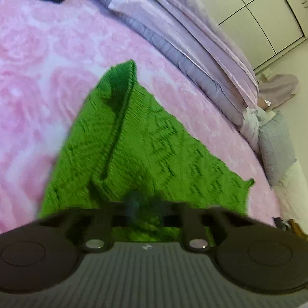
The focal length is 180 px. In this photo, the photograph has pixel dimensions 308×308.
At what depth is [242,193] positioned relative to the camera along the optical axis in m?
0.31

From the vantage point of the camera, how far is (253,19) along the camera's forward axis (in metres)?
1.39

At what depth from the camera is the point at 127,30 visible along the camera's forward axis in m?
0.47

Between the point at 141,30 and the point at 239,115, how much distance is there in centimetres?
57.5

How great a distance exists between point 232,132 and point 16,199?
0.82 metres

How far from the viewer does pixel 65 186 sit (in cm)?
12.3

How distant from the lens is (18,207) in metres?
0.10

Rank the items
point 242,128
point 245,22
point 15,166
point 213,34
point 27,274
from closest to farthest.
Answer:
point 27,274 → point 15,166 → point 213,34 → point 242,128 → point 245,22

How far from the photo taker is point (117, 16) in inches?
18.06

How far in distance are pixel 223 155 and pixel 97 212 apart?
51.3 centimetres

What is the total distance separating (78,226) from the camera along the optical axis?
0.07 meters

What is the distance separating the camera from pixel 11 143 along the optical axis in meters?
0.12

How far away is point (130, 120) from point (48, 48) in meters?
0.18

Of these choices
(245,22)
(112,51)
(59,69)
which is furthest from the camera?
(245,22)

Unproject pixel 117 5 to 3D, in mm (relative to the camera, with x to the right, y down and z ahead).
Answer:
(-113, -481, 409)

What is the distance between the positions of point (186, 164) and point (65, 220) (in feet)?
0.64

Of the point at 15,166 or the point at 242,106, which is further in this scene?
the point at 242,106

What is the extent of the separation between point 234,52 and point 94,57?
57.1 centimetres

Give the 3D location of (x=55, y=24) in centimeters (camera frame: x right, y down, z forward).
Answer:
(-19.6, -26.1, 23.9)

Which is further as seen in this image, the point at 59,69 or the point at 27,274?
the point at 59,69

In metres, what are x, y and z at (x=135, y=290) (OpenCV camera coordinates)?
(-0.005, 0.039, 0.039)

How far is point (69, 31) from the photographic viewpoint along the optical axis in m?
0.26
